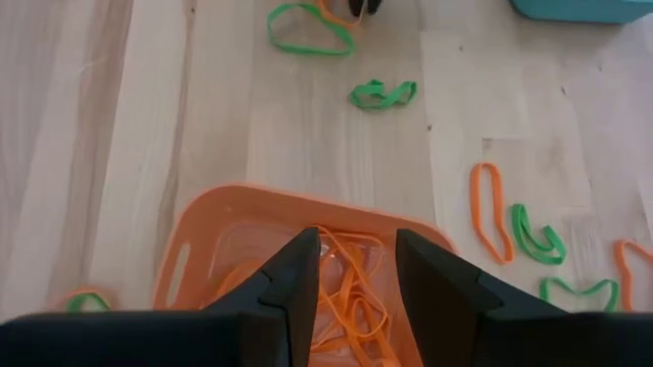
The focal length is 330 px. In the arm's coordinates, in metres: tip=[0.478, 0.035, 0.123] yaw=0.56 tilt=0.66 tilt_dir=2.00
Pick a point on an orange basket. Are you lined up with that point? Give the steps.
Orange basket: at (243, 219)
Spot straight below the gripper: (324, 263)
Offset right in the image ≈ -0.056 m
Offset up in the image ≈ 0.028 m
Image right, in the arm's axes = (cos(yaw), sin(yaw)) = (cos(0.56), sin(0.56)) = (0.847, 0.531)
Image up, in the arm's axes = (-sin(yaw), cos(yaw)) = (-0.531, 0.847)
Move = offset right × image right + offset up × image up = -0.056 × (0.847, 0.531) + 0.028 × (-0.531, 0.847) = (-0.062, -0.006) m
Target = tip + move = (0.478, 0.035) + (-0.062, -0.006) = (0.416, 0.029) m
Distance to move = √((-0.062)² + (-0.006)²) = 0.062 m
Lined up (within 0.02 m)? 0.062 ≥ 0.02, so no
